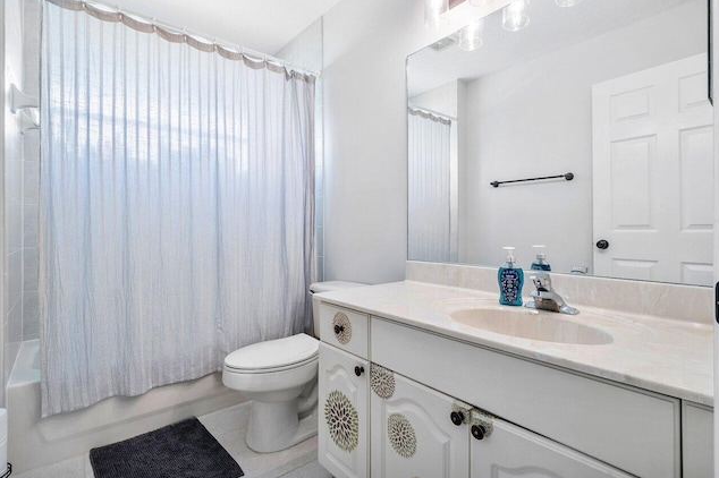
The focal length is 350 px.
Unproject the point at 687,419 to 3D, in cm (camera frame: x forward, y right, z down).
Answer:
(57, 54, 30)

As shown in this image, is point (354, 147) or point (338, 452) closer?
point (338, 452)

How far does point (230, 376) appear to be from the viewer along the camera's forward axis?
159cm

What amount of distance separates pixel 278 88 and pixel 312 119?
0.89 ft

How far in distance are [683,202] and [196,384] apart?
2.22m

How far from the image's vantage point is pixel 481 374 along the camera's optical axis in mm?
843

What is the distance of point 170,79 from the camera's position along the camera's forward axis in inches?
70.9

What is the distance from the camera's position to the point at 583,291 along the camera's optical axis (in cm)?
113

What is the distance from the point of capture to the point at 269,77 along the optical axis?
83.2 inches

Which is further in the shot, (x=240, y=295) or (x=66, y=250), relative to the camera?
(x=240, y=295)

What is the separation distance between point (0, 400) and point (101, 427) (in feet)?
1.62

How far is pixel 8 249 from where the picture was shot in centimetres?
140

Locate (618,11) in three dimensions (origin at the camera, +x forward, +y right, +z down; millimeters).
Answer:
(1062, 790, -693)

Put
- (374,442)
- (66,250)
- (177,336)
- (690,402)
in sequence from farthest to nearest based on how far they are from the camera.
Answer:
(177,336), (66,250), (374,442), (690,402)

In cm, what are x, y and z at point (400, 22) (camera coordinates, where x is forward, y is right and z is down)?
(176, 21, -110)

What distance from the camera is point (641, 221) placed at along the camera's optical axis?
40.1 inches

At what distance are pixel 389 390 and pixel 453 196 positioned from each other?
0.85 m

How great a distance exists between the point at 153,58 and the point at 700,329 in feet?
7.80

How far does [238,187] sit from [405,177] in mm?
952

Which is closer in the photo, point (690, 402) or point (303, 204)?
point (690, 402)

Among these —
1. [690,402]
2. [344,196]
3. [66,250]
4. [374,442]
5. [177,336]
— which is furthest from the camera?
[344,196]

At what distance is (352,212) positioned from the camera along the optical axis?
211 cm

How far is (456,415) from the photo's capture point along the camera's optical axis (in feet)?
2.88
